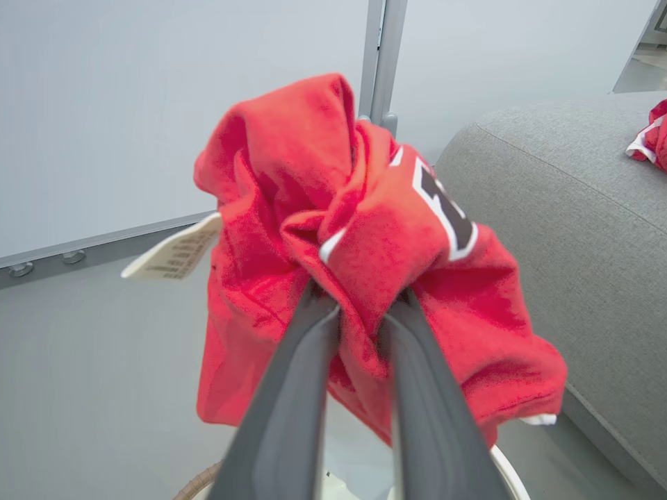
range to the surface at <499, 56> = 76.7 cm
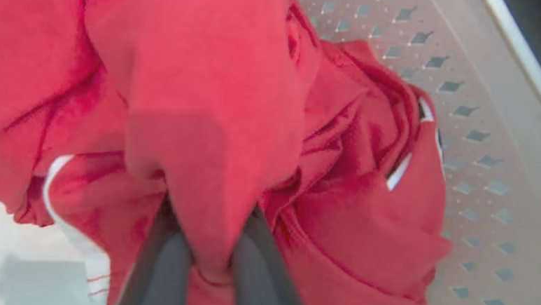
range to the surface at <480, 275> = 18.9 cm
